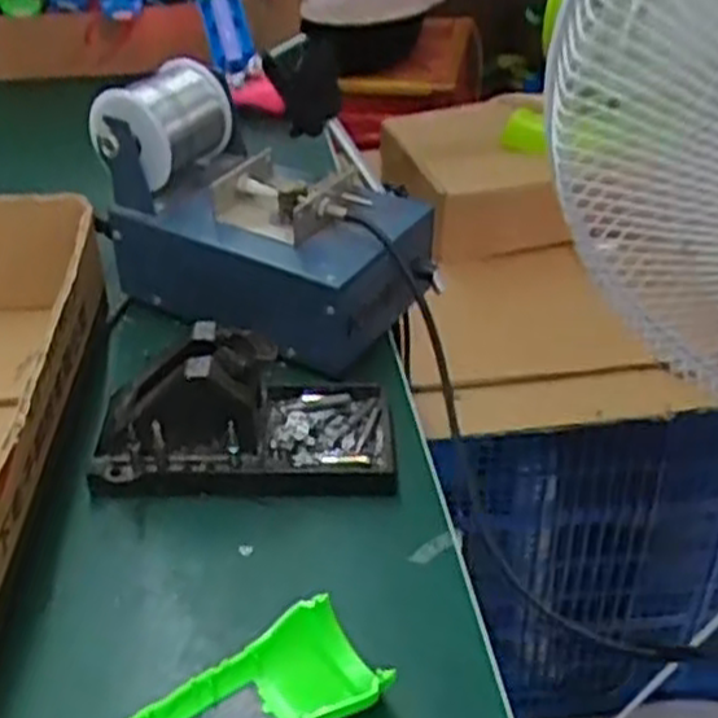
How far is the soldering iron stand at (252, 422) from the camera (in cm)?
49.5
